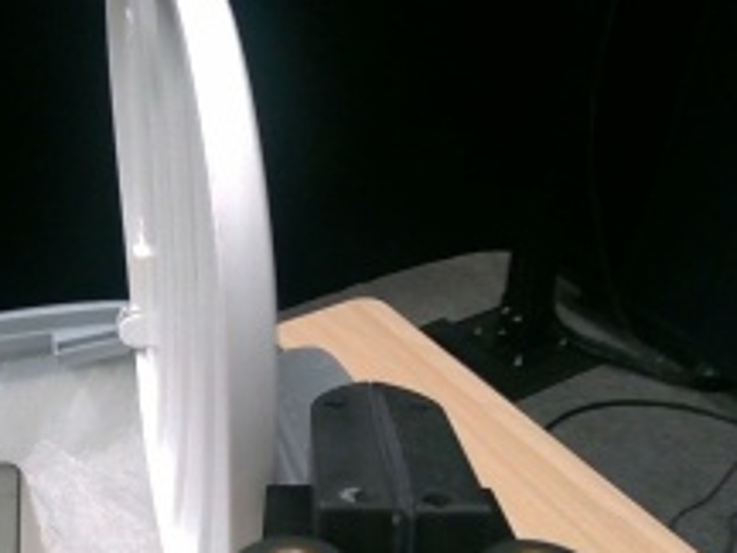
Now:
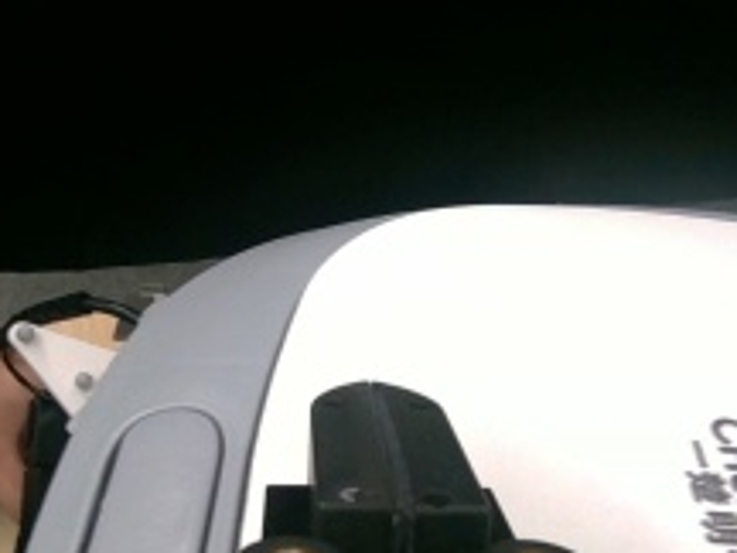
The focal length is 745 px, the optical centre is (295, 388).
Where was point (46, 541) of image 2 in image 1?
moved
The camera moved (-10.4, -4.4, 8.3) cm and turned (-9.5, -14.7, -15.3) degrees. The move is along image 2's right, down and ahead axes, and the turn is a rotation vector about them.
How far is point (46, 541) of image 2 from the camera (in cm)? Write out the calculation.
In image 1: it moved, so can't triangulate
Depth by eye ≈ 12.7 cm
